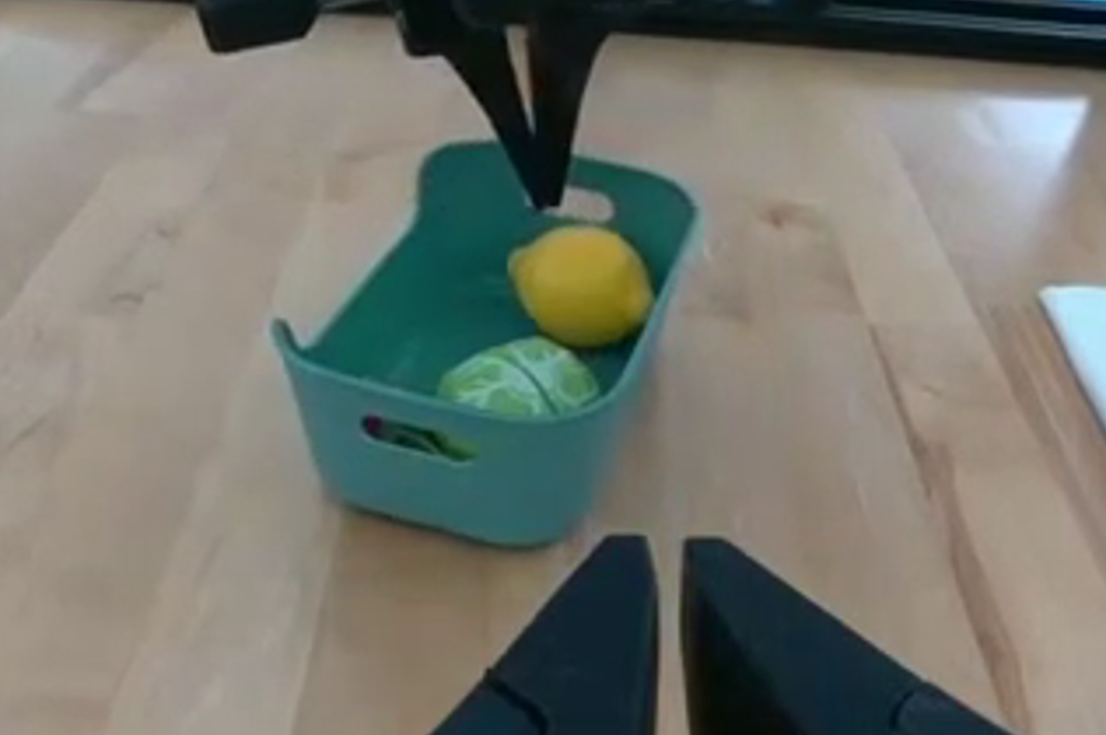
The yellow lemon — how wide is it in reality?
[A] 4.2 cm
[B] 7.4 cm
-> [A]
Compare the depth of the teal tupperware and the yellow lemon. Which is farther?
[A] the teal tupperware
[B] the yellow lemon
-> [B]
